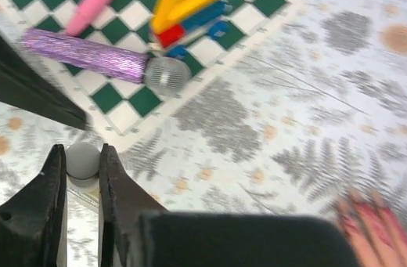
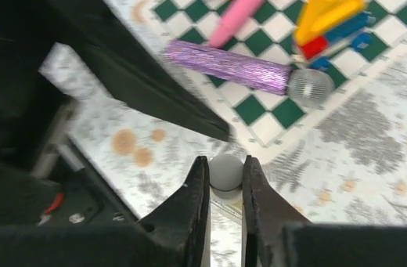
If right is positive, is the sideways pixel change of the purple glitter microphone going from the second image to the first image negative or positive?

Negative.

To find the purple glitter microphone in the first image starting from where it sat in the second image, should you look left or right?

Left.

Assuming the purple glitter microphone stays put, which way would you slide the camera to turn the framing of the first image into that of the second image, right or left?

Left.

